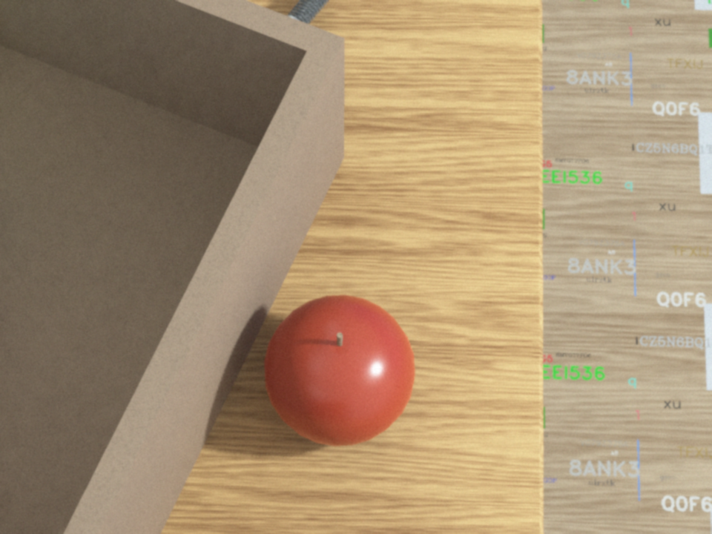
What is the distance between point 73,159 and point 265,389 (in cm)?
15.3

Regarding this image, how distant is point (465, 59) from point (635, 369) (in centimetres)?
90.1

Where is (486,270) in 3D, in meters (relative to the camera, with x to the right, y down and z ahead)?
(0.063, 0.002, 1.221)

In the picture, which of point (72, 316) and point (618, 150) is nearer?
point (72, 316)

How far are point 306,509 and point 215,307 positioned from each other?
0.129 metres

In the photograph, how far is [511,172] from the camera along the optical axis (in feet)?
4.076

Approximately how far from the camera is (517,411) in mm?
1191

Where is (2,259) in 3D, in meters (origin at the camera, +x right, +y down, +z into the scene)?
(-0.170, -0.004, 1.218)

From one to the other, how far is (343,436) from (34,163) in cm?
21.9

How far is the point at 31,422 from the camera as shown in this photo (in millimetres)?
1184

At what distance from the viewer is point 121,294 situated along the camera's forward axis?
3.972ft

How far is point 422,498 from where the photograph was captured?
3.848 ft

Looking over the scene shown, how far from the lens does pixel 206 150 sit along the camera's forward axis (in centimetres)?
124.3

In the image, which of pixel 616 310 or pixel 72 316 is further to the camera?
pixel 616 310

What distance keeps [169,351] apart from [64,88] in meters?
0.231

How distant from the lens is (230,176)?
1237 mm

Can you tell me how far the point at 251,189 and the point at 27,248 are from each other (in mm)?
164

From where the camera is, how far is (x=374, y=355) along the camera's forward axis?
113.6 cm

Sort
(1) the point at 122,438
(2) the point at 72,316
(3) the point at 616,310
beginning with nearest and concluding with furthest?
1. (1) the point at 122,438
2. (2) the point at 72,316
3. (3) the point at 616,310

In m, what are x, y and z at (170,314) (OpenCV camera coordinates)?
(-0.089, 0.023, 1.207)

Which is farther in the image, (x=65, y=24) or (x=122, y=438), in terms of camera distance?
(x=65, y=24)

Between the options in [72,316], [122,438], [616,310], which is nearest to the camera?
[122,438]

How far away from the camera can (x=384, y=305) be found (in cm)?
121.3
